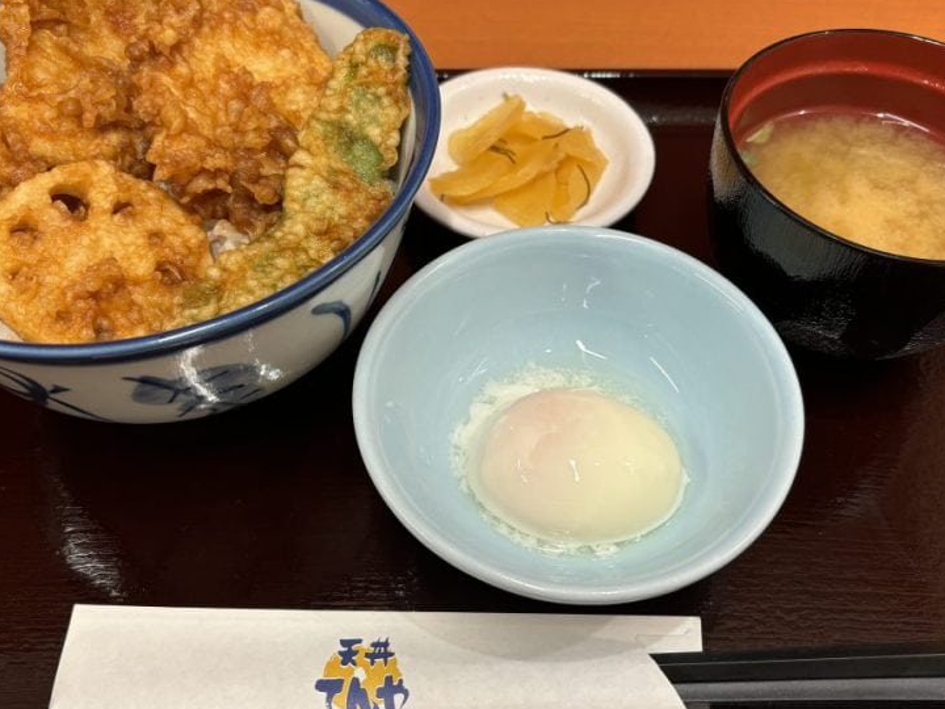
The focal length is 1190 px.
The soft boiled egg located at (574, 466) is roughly 6 cm across.
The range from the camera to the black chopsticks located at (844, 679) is 28 cm.
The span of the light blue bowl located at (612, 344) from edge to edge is 12 cm.
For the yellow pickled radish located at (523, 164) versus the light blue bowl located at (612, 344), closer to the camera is the light blue bowl.
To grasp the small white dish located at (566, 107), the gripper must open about 7 cm.
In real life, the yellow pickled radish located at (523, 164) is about 6 cm long.
